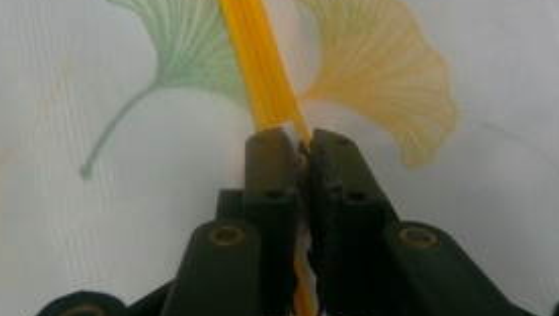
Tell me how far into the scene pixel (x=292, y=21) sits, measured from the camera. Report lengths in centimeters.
12.5 centimeters
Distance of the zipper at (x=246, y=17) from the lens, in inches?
4.9 inches
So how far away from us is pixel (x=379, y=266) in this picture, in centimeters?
7.5 centimeters
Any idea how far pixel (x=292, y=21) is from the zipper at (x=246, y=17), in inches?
0.5 inches
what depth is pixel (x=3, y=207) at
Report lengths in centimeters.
11.0 centimeters
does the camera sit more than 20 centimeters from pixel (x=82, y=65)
nope
